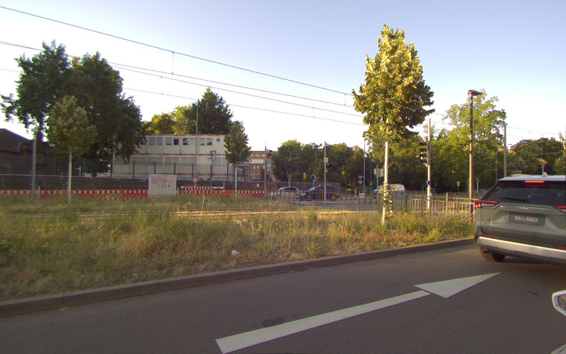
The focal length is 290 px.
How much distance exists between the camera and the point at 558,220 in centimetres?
428

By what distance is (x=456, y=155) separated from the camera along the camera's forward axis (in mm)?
61656

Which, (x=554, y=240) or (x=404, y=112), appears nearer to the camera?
(x=554, y=240)

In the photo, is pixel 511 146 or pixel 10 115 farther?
pixel 511 146

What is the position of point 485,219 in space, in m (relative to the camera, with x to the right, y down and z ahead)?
(3.51, 0.69, 5.08)

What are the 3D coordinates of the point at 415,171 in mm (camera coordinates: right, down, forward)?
(27866, -1514, 62048)

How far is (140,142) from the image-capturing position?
4279cm

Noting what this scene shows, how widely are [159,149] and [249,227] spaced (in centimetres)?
3939

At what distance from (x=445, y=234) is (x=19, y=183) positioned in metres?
35.2

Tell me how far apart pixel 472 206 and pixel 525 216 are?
0.82 meters

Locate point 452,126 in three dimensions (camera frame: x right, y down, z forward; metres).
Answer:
(39.65, -12.06, 68.77)

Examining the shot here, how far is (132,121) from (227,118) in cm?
2464

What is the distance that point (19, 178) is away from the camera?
27223 mm

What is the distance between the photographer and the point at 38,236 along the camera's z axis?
20.7 ft

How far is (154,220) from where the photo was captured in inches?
255

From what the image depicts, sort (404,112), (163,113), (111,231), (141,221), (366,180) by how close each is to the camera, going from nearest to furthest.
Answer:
(141,221), (111,231), (404,112), (163,113), (366,180)

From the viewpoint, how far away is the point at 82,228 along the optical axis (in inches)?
301

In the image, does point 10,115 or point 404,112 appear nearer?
point 404,112

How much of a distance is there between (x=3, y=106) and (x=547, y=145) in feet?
327

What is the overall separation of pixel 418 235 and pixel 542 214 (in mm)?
3082

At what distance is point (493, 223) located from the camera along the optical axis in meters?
4.97

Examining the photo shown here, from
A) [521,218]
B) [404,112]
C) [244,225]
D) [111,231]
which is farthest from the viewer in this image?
[404,112]

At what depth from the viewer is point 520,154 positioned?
64.1 metres
